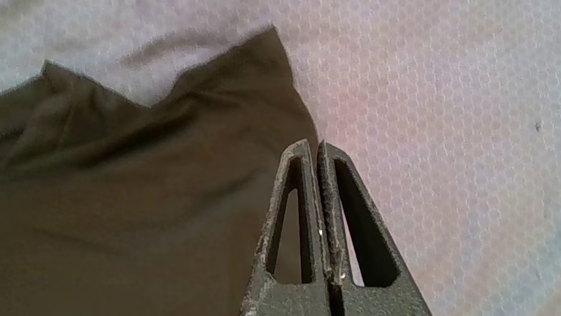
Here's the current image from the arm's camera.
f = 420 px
pixel of the sheet - column 477, row 82
depth reading for the spot at pixel column 158, row 169 - 25.9 centimeters
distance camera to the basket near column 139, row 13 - basket not found
